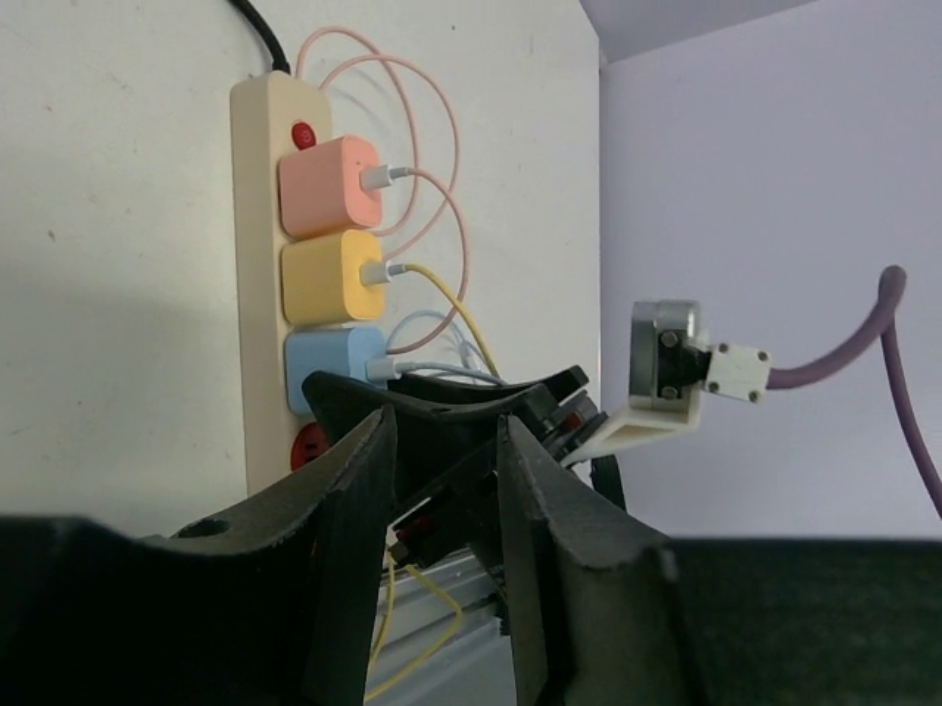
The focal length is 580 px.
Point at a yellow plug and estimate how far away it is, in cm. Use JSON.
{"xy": [326, 293], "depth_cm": 27.1}
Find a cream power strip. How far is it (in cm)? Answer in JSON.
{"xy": [280, 111], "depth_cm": 29.4}
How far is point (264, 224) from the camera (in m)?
0.29
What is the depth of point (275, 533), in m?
0.07
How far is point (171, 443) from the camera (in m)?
0.27
